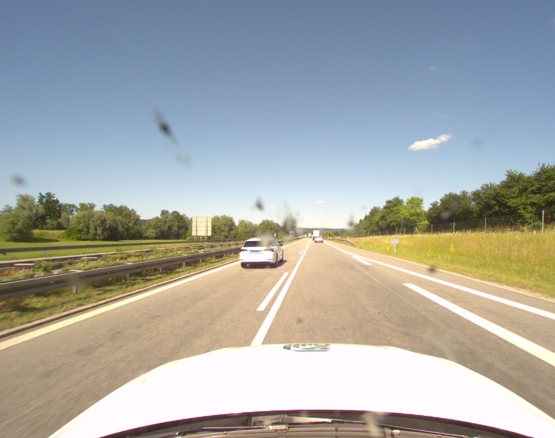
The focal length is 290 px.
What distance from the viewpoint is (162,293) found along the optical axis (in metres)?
8.18

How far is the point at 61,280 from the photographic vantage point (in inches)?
265

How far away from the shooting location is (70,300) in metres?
6.81

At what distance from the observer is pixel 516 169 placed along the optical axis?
46619mm

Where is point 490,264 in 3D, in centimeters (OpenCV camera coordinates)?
(1080, 226, 1364)

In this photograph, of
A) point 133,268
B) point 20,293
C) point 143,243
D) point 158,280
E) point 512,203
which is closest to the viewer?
point 20,293

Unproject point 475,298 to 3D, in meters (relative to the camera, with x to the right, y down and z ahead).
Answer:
(4.72, 1.85, 6.39)

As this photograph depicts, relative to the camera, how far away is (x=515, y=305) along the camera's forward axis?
5802mm

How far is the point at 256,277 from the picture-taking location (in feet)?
35.7

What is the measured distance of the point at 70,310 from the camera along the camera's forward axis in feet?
20.8

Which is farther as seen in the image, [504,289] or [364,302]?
[504,289]

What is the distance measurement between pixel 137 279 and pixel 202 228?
5053 centimetres

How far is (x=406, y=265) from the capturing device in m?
13.3

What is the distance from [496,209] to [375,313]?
5391 centimetres

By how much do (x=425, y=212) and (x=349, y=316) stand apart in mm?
77822

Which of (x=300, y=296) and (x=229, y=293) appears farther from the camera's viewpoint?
(x=229, y=293)

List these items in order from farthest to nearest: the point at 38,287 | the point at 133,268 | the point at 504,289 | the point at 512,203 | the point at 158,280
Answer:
the point at 512,203, the point at 158,280, the point at 133,268, the point at 504,289, the point at 38,287

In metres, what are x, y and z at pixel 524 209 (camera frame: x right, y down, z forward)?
(37.43, -1.53, 40.70)

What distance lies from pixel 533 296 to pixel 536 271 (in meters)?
6.00

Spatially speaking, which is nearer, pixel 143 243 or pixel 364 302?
pixel 364 302

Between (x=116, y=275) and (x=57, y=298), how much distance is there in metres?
1.57

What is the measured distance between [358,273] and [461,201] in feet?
199

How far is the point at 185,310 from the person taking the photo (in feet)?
20.3
